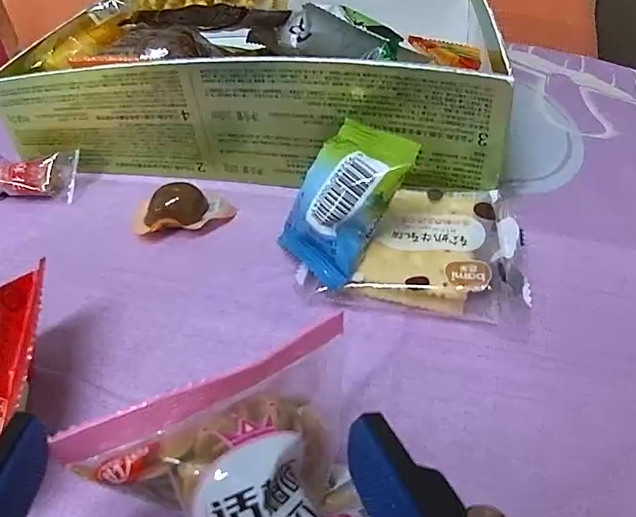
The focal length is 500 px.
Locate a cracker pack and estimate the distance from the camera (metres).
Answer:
(435,254), 0.188 metres

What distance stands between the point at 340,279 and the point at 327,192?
0.105 ft

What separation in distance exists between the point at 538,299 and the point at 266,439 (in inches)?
5.18

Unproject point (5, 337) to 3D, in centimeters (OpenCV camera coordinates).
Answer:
(-10.2, 2.5, 13.8)

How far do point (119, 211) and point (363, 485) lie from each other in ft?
0.623

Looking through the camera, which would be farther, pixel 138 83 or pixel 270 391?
pixel 138 83

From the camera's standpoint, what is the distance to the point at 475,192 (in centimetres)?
20.8

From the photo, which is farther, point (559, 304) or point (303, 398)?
point (559, 304)

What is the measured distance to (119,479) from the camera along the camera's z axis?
0.103 metres

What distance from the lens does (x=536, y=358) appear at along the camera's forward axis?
0.170 meters

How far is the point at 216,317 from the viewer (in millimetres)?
187

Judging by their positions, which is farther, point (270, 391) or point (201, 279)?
point (201, 279)

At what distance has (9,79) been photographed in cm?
22.2

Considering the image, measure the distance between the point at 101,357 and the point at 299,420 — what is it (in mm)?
95

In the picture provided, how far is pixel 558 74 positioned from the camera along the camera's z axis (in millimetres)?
334

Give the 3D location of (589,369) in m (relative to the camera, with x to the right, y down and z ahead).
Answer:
(0.106, 0.038, 0.165)

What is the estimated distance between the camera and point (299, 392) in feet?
0.416

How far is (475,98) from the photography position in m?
0.185
